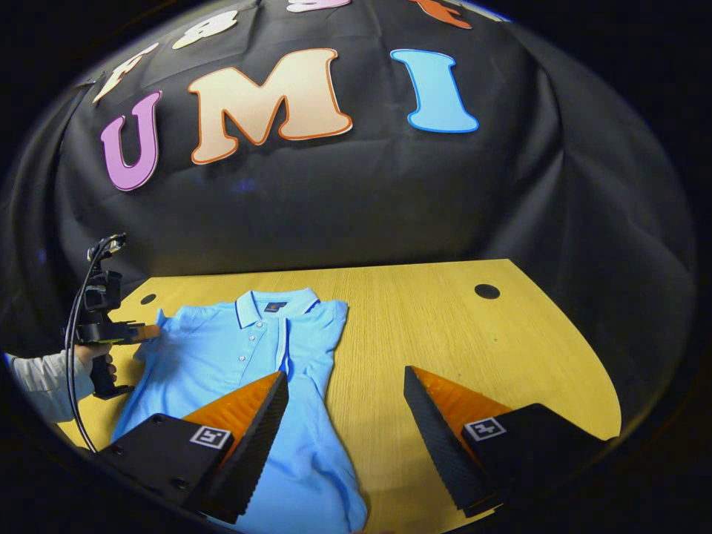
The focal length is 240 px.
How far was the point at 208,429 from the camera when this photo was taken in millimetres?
58

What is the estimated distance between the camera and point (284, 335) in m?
0.355

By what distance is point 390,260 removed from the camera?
574 millimetres

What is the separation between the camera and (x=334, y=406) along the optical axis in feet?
0.784

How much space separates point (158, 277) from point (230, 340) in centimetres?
46.0

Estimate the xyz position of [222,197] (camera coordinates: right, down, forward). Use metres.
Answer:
(-0.302, -0.182, 0.458)

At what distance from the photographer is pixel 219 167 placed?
420mm

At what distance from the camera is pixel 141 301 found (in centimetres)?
44.2

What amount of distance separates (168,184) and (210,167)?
0.124 meters

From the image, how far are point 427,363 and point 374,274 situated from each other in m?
0.286

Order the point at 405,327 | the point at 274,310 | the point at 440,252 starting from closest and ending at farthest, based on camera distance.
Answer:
the point at 405,327
the point at 274,310
the point at 440,252

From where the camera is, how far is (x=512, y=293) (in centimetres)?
41.8

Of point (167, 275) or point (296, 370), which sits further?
point (167, 275)

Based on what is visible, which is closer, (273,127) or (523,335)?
(523,335)

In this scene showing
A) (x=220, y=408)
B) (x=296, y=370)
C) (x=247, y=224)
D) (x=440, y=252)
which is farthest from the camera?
(x=440, y=252)

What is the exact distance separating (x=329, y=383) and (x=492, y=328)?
277 mm

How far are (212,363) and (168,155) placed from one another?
526mm

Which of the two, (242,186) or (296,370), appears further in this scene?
(242,186)

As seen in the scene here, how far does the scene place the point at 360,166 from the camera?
0.452 m

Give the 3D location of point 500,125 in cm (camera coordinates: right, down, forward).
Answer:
(36.3, -39.6, 40.1)

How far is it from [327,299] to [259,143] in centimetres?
39.8

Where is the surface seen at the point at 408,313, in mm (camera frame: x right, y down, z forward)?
(93, 92, 405)

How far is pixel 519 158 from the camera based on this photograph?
0.448 metres
